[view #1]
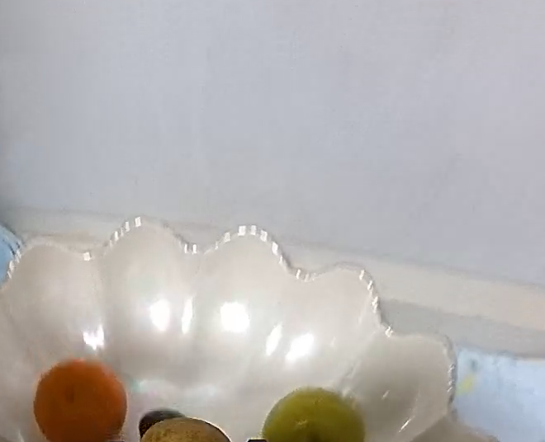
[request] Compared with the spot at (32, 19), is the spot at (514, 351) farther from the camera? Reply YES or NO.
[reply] YES.
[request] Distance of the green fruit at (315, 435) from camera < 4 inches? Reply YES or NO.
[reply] NO.
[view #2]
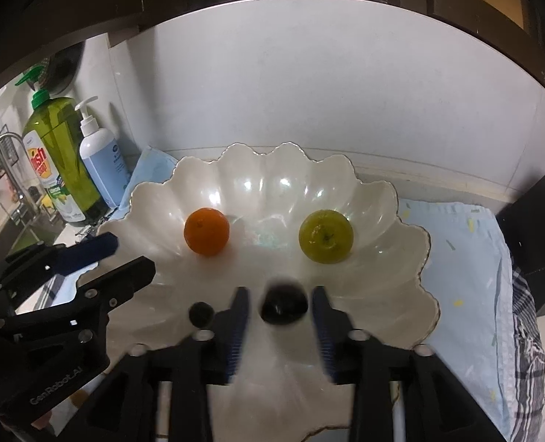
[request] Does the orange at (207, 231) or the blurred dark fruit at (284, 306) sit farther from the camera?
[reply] orange
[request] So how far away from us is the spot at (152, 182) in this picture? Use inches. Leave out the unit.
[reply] 8.8
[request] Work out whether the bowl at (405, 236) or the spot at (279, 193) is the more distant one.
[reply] spot at (279, 193)
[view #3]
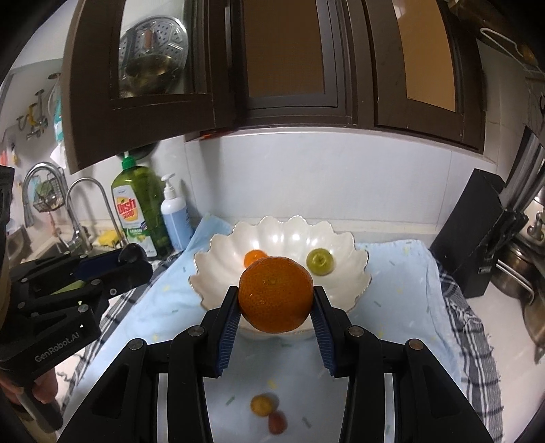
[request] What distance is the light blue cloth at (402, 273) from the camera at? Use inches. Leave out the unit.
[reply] 13.7
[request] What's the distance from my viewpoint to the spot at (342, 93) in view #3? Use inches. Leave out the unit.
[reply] 16.4
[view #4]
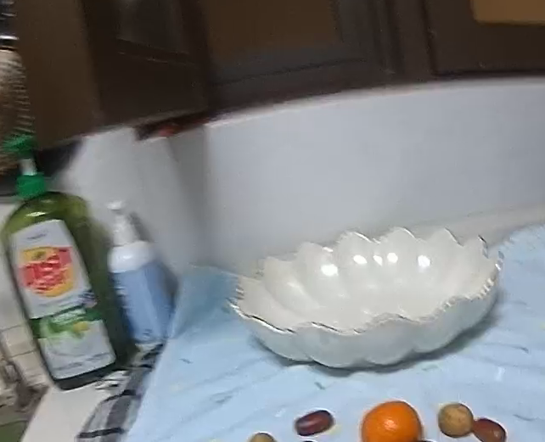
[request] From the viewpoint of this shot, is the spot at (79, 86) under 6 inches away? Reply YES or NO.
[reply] NO.
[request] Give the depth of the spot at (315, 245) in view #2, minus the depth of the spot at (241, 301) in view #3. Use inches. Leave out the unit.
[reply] 3.0
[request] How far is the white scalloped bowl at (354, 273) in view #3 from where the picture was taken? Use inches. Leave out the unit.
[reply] 12.3
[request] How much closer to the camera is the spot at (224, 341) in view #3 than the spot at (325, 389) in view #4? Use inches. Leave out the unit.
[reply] 14.3
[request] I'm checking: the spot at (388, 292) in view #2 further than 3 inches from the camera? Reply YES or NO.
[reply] YES.
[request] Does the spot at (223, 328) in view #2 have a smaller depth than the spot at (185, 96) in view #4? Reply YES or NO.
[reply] YES.
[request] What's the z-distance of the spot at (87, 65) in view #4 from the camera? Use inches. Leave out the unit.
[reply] 13.7
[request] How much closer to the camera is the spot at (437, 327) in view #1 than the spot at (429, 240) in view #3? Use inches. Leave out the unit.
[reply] 3.9
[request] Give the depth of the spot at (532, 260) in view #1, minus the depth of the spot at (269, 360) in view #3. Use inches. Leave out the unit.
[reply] 2.1
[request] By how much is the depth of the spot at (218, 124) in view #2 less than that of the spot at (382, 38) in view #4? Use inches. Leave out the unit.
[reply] 20.0
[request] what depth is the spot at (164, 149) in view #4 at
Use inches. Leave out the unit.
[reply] 25.3
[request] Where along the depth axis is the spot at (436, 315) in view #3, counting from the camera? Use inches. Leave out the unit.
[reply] 10.0
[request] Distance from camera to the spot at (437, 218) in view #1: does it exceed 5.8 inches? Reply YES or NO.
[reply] YES.
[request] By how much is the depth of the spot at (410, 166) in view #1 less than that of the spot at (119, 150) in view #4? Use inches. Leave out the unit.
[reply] 14.3
